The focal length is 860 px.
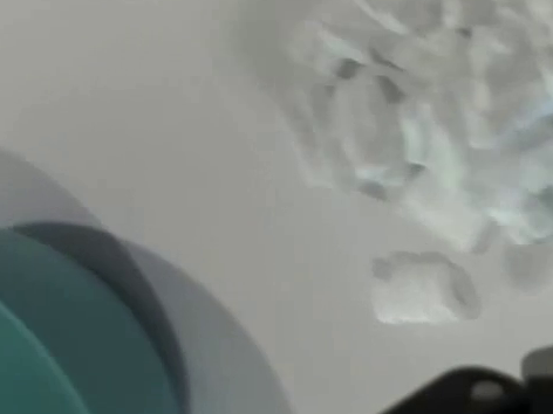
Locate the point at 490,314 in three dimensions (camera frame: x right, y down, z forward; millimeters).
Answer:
(73, 37, 289)

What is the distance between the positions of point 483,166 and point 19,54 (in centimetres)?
19.3

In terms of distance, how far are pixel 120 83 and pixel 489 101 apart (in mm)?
149

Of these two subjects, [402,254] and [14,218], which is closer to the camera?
[402,254]

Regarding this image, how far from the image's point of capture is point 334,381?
1.095ft

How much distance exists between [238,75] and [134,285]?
107 mm

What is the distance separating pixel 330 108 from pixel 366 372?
10.2 centimetres

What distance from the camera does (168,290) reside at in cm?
36.4

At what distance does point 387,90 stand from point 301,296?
9.0 centimetres

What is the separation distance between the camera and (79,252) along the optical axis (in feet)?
1.25

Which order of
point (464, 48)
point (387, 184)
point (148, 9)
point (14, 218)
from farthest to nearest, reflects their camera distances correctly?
1. point (14, 218)
2. point (148, 9)
3. point (387, 184)
4. point (464, 48)

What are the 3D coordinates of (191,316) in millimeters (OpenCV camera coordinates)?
(-33, 44, 361)

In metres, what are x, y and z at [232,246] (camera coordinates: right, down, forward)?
(-0.016, 0.015, 0.339)

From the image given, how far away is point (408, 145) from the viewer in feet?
0.93

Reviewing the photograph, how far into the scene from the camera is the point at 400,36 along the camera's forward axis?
10.76 inches

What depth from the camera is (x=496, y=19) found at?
0.824ft

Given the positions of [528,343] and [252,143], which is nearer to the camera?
[528,343]

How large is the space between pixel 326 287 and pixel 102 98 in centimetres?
11.2

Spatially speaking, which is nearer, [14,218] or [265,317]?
[265,317]

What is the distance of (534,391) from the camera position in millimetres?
123

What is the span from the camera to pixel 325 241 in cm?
31.6

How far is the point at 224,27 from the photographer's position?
31.2cm

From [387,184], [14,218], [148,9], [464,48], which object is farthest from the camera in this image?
[14,218]
